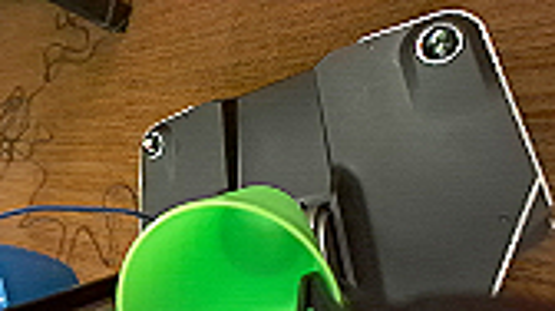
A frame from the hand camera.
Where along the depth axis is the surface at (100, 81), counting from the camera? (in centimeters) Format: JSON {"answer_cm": 98.2}
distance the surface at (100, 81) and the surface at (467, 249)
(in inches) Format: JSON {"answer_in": 42.6}
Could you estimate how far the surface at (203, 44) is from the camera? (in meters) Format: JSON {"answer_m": 0.861}
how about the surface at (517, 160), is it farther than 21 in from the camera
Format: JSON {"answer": false}
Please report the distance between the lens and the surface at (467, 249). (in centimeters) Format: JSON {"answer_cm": 34.6}
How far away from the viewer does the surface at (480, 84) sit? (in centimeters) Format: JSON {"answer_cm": 36.9}
